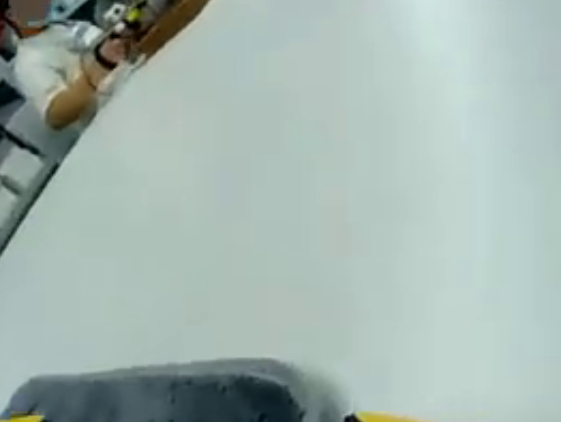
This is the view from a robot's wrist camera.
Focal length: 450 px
- What's the camera depth reading for the point at <65, 311>?
- It's roughly 36.4cm from the lens.
- How far back from the lens is the point at <547, 219>?
- Somewhere near 12.3cm.
- What's the z-distance of the point at <502, 262> from the camera?
- Approximately 12.7cm.
- Which is nearer in depth, the point at <125, 247> or the point at <296, 367>?
- Closer: the point at <296, 367>
- Ranking the point at <446, 303> and the point at <305, 330> by distance from the camera, which comes out farther?
- Looks like the point at <305, 330>.
- How far is the point at <65, 311> located from the point at <547, 219>?
- They're about 37.4cm apart.
